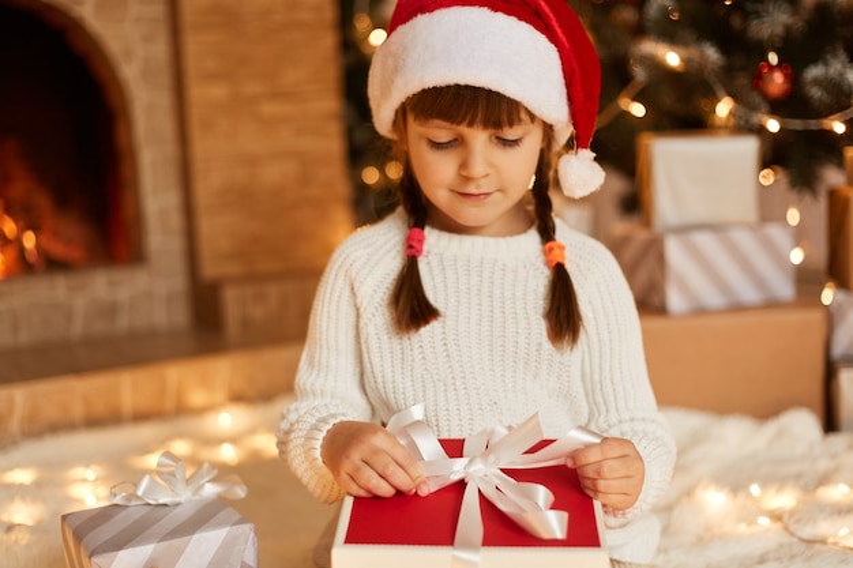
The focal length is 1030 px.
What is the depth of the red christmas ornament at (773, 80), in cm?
205.3
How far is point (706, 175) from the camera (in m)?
2.076
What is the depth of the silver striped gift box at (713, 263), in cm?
206.1
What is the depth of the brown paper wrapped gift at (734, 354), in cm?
200.0
